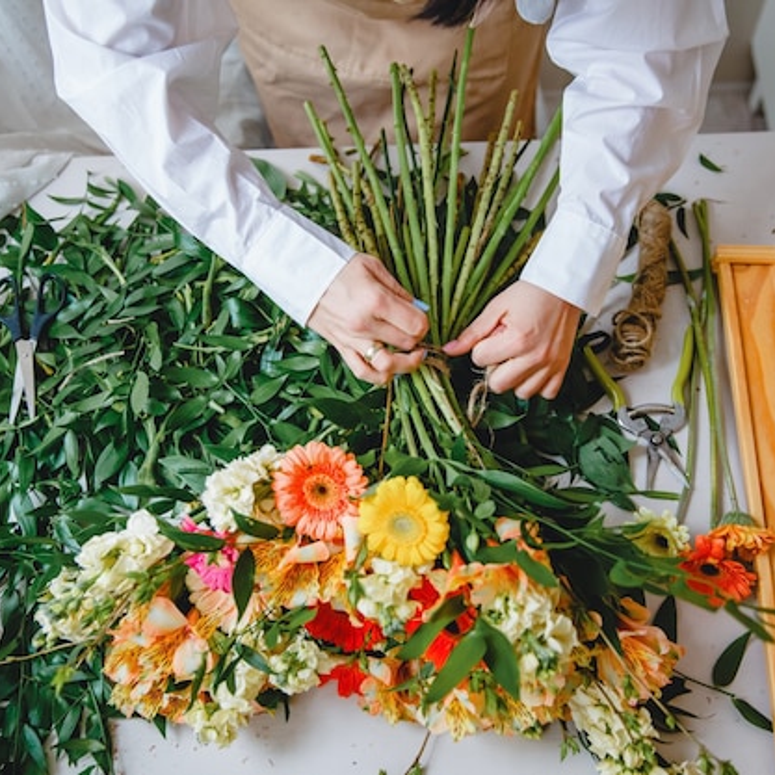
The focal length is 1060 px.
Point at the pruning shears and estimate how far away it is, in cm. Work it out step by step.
Location: (653, 411)
Opposite edges: (591, 344), (683, 484)
Size in the image = √((683 - 591)² + (484 - 344)²) = 168 px
Actual size ≈ 15.1 cm
Depth = focal length · actual size / size in the image = 1060 · 15.1 / 168 = 95.3 cm
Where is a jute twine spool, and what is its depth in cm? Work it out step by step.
Location: (643, 292)
Opposite edges: (627, 372), (660, 203)
Size in the image = √((660 - 627)² + (372 - 203)²) = 172 px
Actual size ≈ 16.4 cm
Depth = focal length · actual size / size in the image = 1060 · 16.4 / 172 = 101.1 cm
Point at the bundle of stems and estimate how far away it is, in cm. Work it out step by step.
Location: (435, 229)
Opposite edges: (446, 456), (469, 28)
Size in the image = √((469 - 446)² + (456 - 28)²) = 429 px
Actual size ≈ 39.0 cm
Depth = focal length · actual size / size in the image = 1060 · 39.0 / 429 = 96.4 cm
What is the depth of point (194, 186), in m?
0.902
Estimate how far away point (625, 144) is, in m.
0.906
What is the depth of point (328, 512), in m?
0.766
